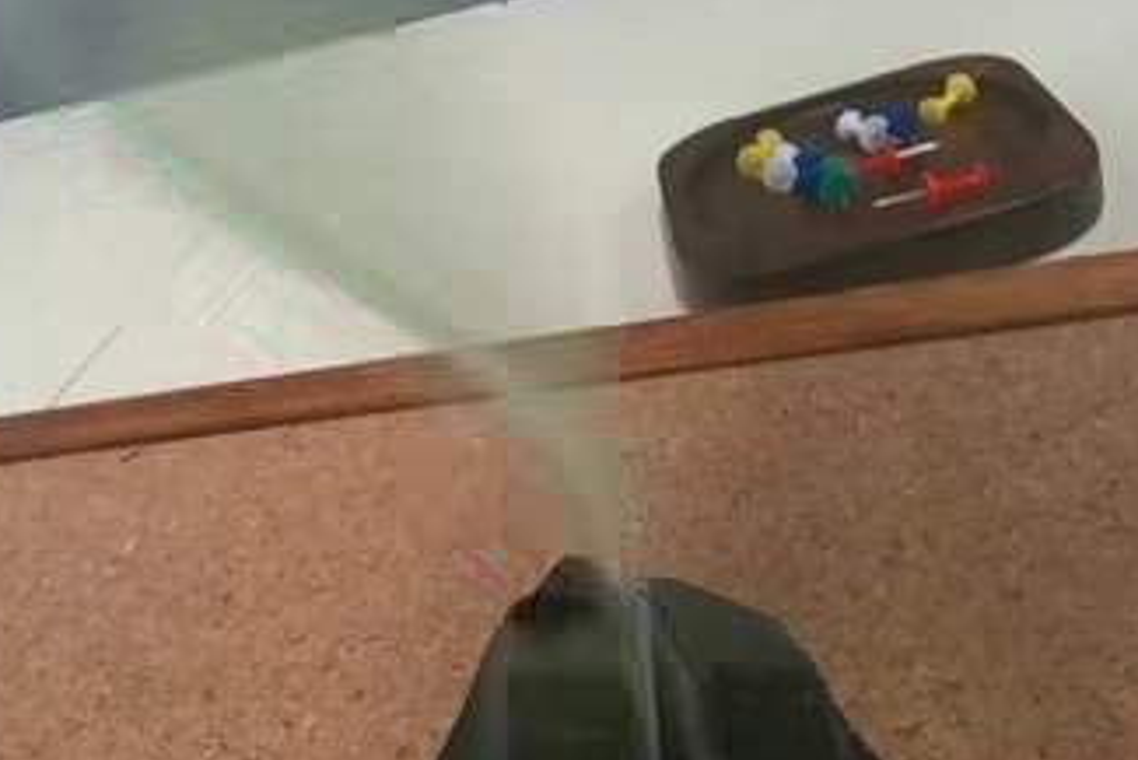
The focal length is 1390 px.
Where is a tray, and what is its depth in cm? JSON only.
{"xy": [1031, 211], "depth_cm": 26.9}
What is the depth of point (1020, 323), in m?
0.23
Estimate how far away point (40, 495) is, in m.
0.29
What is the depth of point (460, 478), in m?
0.25
